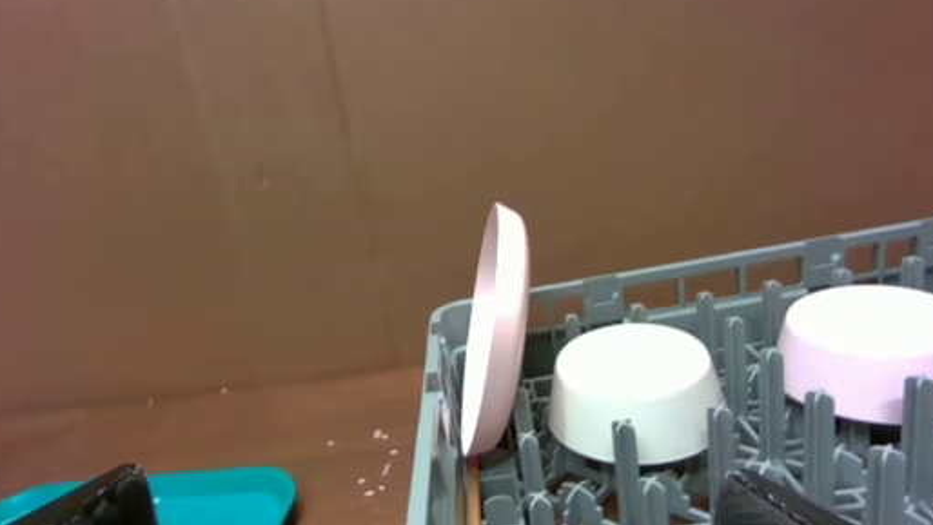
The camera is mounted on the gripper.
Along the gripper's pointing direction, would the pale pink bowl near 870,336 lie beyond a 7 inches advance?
Yes.
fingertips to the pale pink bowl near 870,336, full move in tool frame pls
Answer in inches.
10.4 inches to the right, 4.1 inches down, 9.3 inches forward.
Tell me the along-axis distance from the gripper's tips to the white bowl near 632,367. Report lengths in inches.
9.7 inches.
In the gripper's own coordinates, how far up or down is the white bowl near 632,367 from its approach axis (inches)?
5.2 inches down.
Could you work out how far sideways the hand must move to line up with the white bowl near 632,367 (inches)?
4.9 inches to the right.
